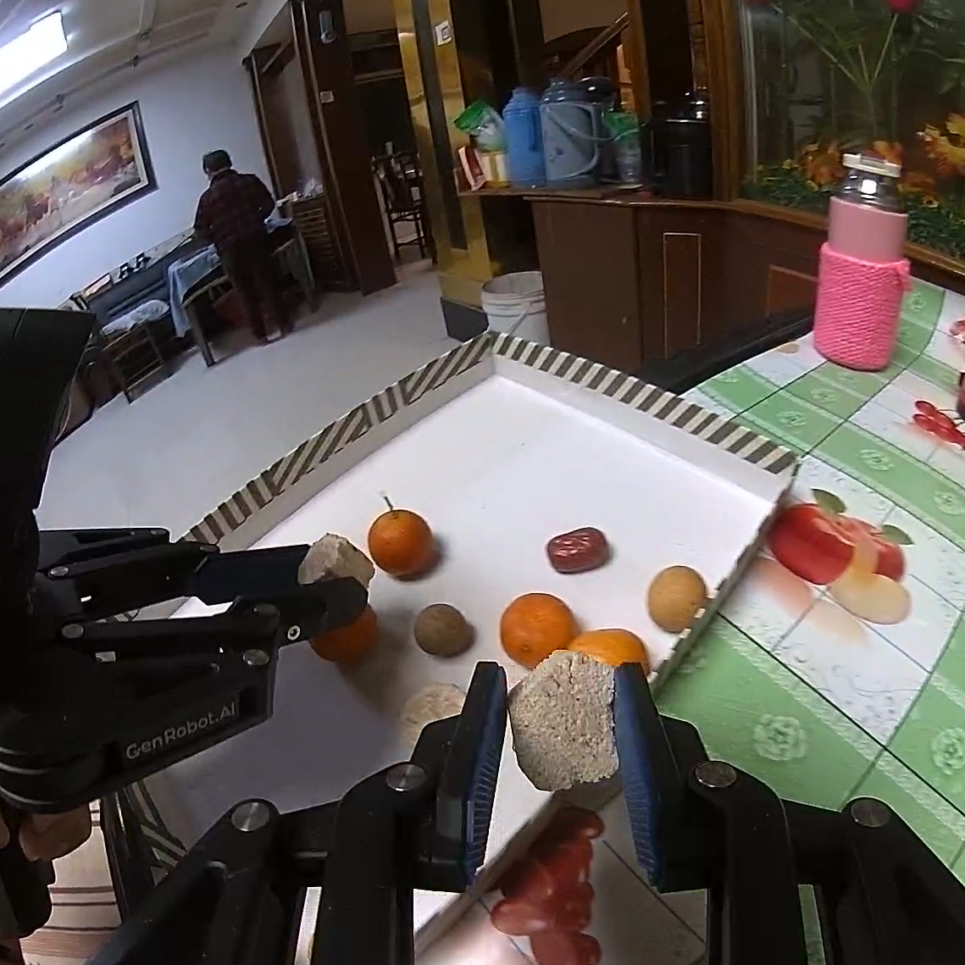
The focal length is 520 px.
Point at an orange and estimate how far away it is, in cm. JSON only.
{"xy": [534, 623], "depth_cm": 20.1}
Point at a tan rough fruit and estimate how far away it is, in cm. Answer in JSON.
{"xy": [675, 596], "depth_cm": 20.8}
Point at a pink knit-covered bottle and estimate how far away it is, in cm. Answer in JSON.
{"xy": [863, 268], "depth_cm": 31.4}
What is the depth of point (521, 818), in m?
0.168
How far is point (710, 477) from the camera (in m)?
0.281
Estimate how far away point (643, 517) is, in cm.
26.6
